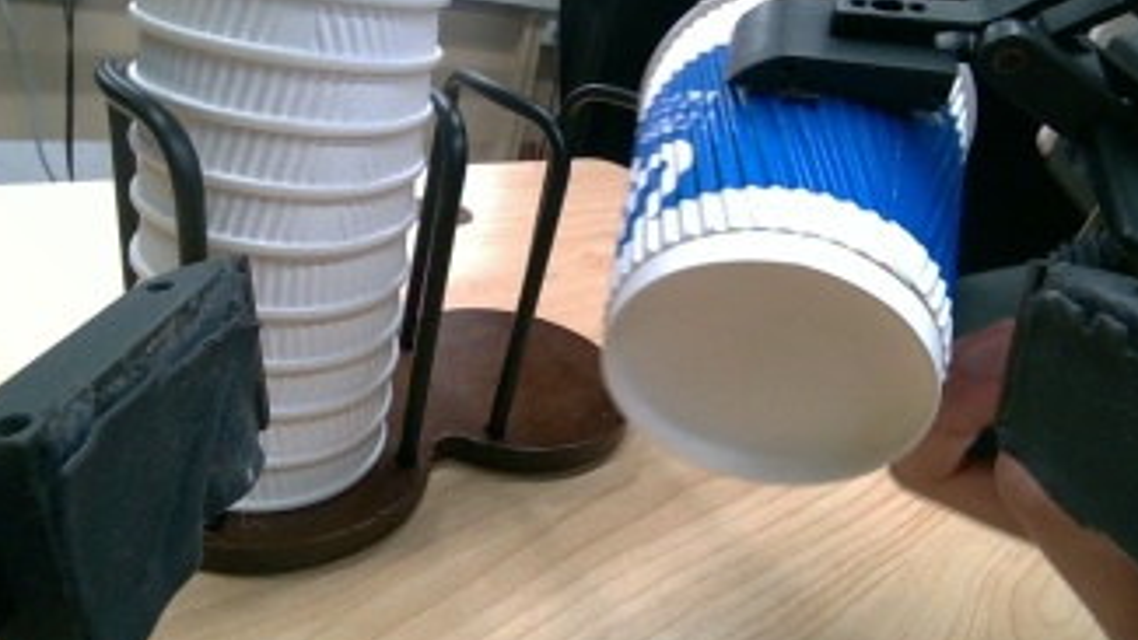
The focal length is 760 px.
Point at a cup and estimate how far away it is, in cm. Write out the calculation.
Pixel: (779, 316)
Opposite edges: (628, 200), (953, 251)
Size in the image = sqrt((953 - 628)^2 + (251 - 200)^2) = 329 px
True size: about 5.5 cm
Distance = focal length * true size / size in the image = 760 * 5.5 / 329 = 12.7 cm
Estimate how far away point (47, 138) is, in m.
1.338
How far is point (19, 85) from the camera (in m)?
1.279
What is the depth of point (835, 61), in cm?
13.1
